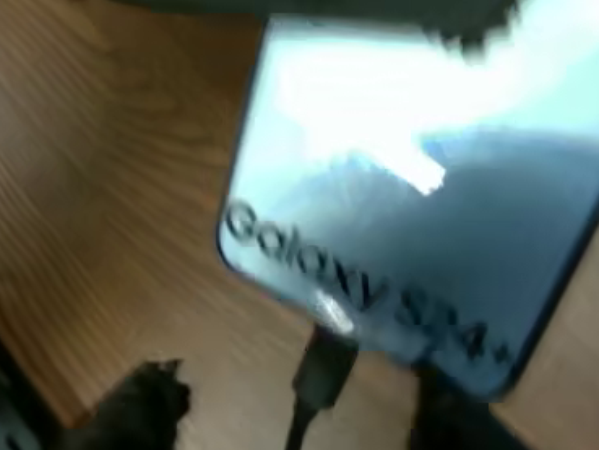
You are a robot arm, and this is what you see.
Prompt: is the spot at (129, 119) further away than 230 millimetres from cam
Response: yes

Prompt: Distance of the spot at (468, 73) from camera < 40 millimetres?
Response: no

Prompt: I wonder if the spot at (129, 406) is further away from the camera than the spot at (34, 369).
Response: no

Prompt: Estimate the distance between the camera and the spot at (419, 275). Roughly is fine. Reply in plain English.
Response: The spot at (419, 275) has a depth from the camera of 107 millimetres.

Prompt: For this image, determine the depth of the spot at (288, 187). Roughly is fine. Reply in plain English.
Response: From the lens, the spot at (288, 187) is about 116 millimetres away.

